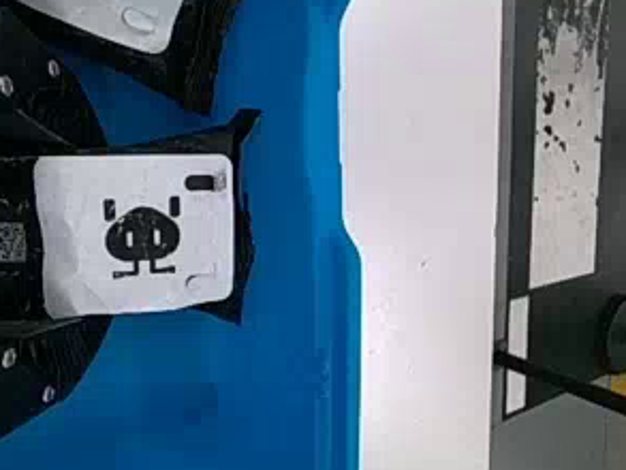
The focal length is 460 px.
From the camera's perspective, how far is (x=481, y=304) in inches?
12.67

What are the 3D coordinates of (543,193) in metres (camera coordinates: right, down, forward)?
(0.775, -0.143, 1.656)

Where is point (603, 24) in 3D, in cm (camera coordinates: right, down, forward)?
(101.7, -74.6, 173.0)

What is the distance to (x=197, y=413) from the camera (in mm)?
210

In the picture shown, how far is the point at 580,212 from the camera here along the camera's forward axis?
1792 mm

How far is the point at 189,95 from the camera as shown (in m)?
0.172

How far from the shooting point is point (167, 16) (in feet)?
0.499

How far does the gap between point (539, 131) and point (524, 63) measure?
0.232m

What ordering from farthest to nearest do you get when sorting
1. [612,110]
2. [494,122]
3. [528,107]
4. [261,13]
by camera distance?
[612,110]
[528,107]
[494,122]
[261,13]

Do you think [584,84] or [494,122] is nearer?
[494,122]

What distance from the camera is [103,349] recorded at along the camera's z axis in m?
0.189

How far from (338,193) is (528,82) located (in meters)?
1.609

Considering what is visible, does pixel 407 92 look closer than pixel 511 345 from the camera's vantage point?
Yes

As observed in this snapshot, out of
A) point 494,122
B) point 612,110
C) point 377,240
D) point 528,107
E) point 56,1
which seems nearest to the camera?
point 56,1

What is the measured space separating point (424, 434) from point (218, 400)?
0.156 meters

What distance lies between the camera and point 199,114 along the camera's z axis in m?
0.180

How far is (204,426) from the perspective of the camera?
206mm

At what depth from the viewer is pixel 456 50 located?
0.931 feet

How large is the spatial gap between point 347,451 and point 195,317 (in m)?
0.087

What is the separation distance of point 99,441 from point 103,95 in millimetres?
145

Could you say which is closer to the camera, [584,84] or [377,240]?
[377,240]

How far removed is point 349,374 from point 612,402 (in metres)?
1.437

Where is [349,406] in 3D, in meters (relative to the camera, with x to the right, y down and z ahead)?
(0.012, 0.061, 0.168)
